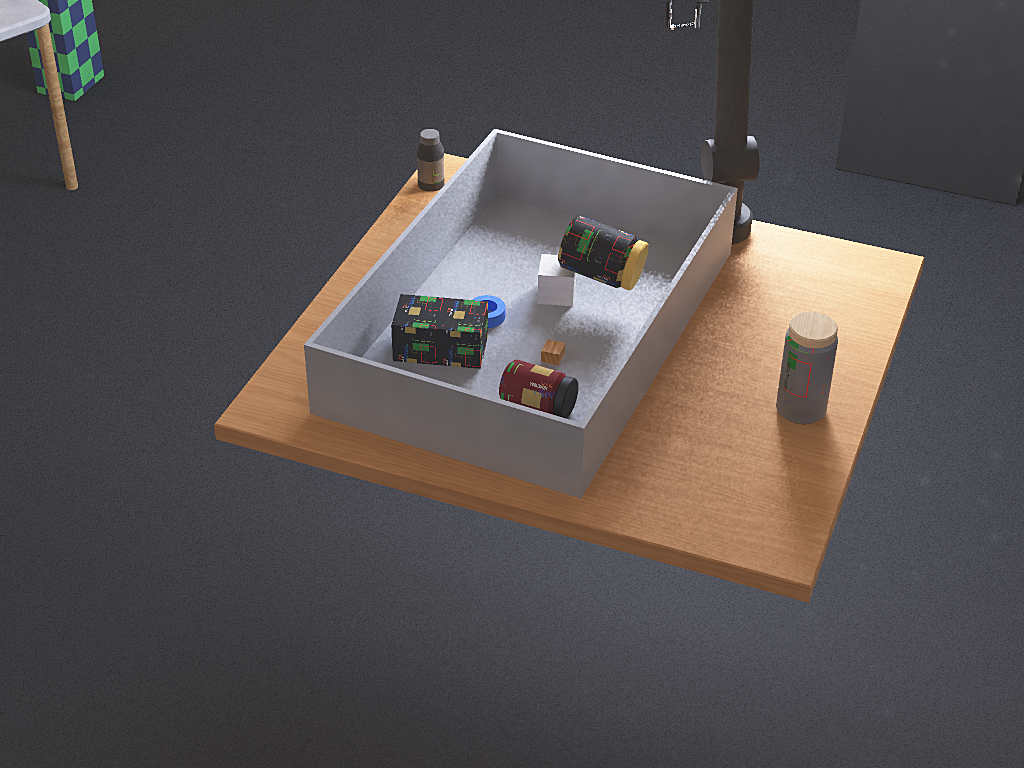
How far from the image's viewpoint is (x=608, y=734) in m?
2.828

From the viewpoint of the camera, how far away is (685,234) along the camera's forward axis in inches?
103.51

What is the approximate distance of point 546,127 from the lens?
4.304 meters

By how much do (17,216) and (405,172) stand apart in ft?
3.008

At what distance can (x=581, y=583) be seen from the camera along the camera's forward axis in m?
3.091

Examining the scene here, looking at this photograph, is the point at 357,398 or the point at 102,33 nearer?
the point at 357,398

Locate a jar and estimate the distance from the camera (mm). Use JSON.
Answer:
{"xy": [539, 388], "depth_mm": 2284}

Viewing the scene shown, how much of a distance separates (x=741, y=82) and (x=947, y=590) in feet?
3.598

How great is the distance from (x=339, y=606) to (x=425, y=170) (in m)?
0.820

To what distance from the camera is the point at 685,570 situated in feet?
10.231

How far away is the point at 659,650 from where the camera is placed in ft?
9.743

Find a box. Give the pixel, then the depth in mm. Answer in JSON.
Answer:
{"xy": [440, 331], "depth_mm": 2366}

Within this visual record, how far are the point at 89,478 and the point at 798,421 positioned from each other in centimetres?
156.1

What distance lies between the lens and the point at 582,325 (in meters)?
2.479

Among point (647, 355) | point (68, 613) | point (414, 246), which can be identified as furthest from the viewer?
point (68, 613)

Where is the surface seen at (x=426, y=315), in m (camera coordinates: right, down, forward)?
(-0.120, -0.096, 2.388)

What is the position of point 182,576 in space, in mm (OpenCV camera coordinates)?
(-598, 349, 3097)

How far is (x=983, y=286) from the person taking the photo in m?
3.798

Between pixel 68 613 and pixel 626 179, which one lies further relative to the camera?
pixel 68 613
